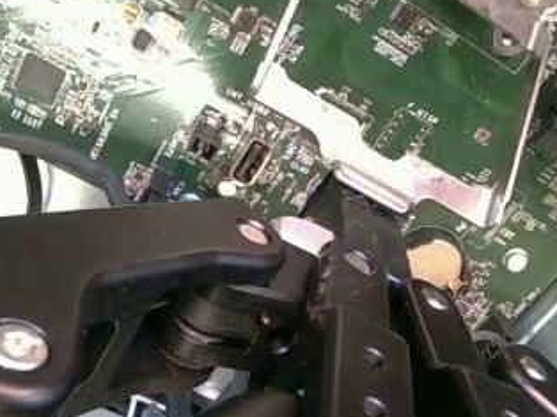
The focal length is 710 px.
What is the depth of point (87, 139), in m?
0.196
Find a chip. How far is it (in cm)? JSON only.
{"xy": [41, 80], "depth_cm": 18.6}
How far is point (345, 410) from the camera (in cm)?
8.0
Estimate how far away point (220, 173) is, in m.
0.199
